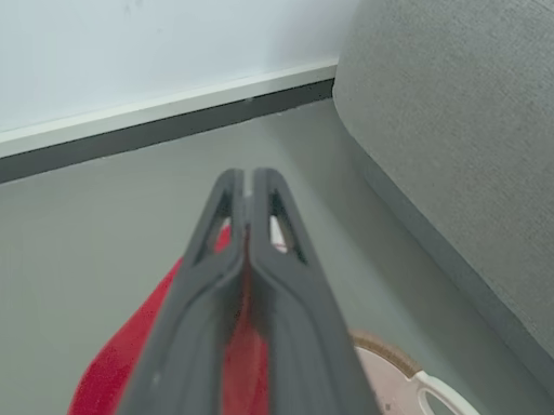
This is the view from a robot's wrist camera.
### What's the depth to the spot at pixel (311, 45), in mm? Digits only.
684

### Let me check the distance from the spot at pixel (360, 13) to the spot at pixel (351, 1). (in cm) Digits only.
16.6

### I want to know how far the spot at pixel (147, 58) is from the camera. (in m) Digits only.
0.571

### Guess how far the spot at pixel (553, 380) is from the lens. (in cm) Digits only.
45.7

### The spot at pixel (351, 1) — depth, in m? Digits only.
0.661

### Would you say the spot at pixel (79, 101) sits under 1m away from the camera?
Yes.

